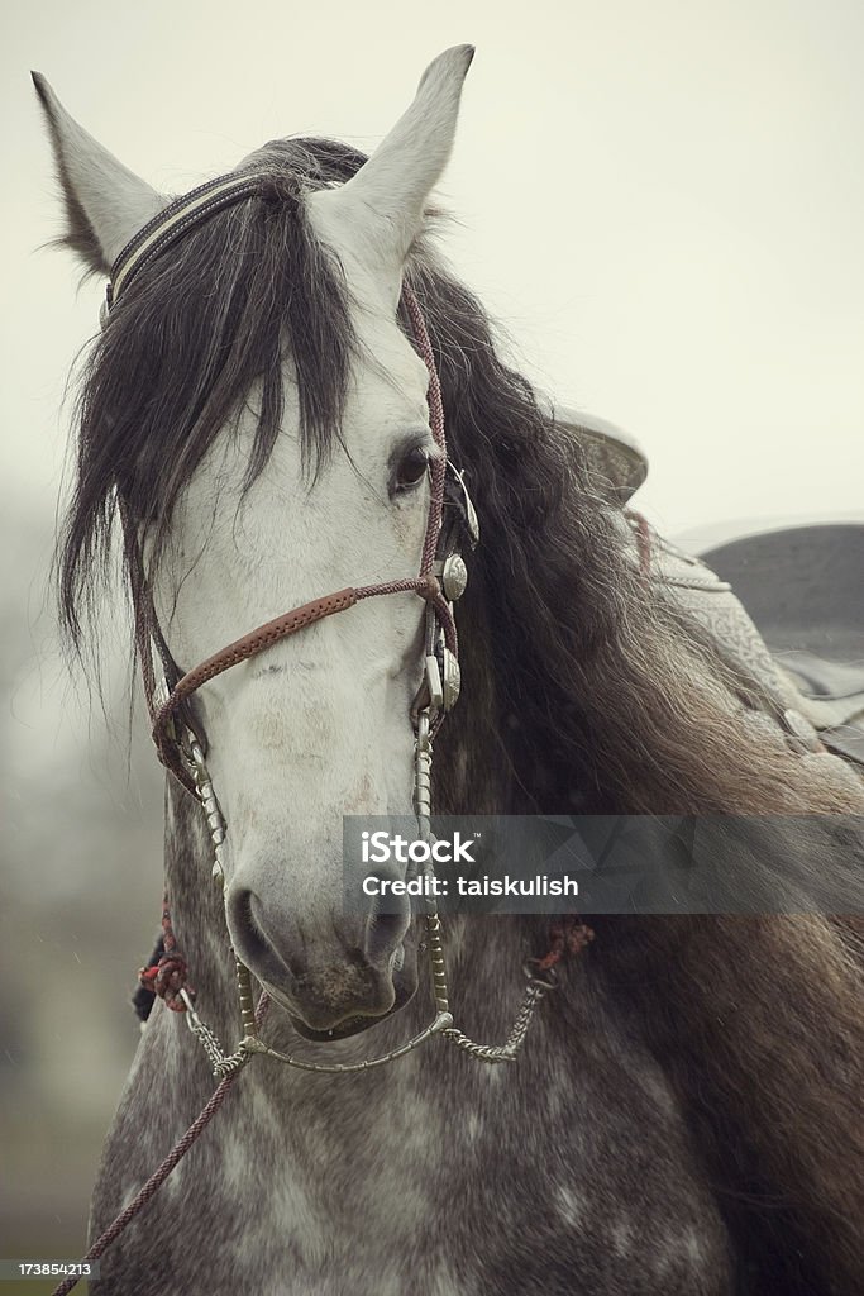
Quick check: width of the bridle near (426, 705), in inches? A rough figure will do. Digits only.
8
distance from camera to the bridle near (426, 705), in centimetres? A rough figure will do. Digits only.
108
